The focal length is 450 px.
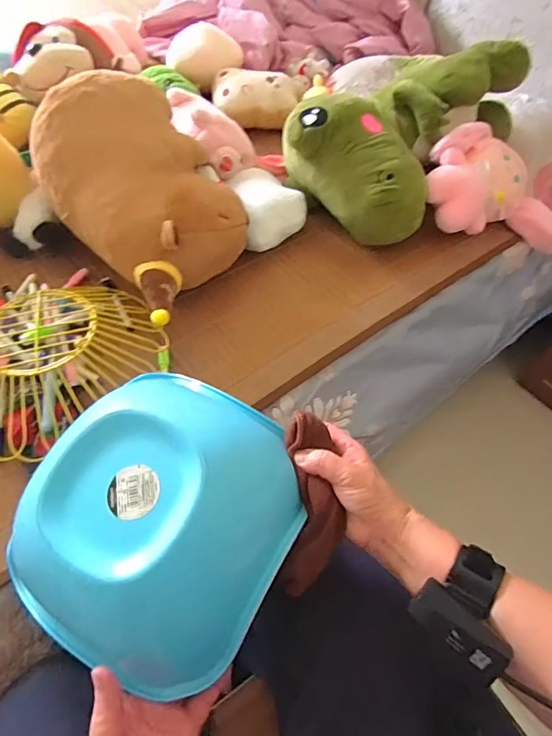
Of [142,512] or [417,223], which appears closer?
[142,512]

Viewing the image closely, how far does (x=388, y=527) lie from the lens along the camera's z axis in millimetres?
393

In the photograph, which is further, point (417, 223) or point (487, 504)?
point (487, 504)

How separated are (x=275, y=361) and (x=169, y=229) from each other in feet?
0.758

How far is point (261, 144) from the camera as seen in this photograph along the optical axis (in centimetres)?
101.3

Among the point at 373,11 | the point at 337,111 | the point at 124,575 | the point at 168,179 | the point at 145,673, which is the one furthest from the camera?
the point at 373,11

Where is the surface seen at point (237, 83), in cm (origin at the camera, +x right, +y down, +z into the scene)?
(-7.9, -59.3, 92.8)

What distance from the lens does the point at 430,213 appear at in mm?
768

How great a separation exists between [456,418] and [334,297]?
33.66 inches

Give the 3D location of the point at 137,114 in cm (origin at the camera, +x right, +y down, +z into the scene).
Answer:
(-19.5, -35.8, 62.9)

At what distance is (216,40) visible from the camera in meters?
0.975

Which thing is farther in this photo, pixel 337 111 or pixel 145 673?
pixel 337 111

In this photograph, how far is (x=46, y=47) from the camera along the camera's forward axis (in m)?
0.799

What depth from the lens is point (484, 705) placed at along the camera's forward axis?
1.247 feet

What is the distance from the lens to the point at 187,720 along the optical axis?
365 mm

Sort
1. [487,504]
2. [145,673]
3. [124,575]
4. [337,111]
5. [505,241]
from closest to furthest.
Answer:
[124,575] < [145,673] < [337,111] < [505,241] < [487,504]

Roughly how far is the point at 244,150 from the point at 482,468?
1146 mm

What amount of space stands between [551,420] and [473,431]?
22.0cm

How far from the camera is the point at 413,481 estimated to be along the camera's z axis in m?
1.478

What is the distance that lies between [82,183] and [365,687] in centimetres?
67.0

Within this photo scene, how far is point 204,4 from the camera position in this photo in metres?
1.133

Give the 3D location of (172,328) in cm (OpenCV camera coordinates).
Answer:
(-14.9, -5.8, 64.5)

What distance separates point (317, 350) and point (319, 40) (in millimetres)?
976
